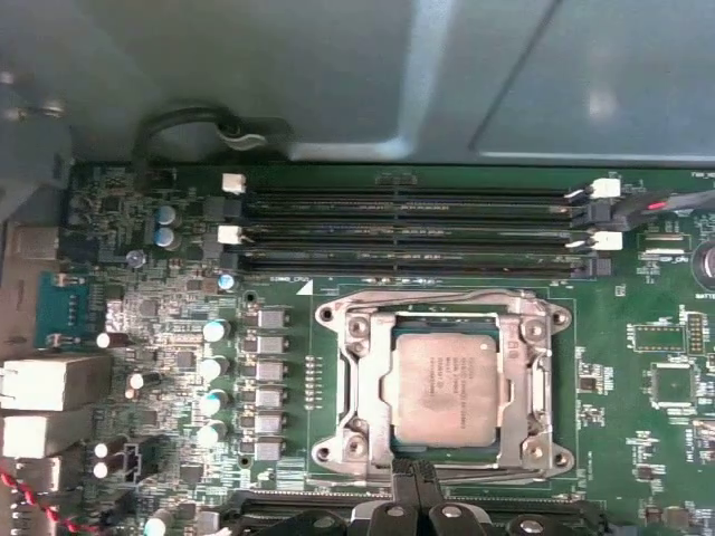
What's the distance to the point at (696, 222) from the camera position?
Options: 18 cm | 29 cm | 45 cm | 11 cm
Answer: 18 cm
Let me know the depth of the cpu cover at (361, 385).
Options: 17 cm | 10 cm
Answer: 17 cm
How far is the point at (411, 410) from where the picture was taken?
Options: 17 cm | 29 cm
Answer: 17 cm
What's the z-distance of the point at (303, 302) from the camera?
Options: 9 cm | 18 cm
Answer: 18 cm
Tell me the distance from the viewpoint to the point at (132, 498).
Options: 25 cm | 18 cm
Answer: 18 cm
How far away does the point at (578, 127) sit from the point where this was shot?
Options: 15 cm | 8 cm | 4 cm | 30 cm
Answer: 15 cm
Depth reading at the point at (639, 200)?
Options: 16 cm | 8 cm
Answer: 16 cm
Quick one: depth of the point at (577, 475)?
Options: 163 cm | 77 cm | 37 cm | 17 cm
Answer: 17 cm
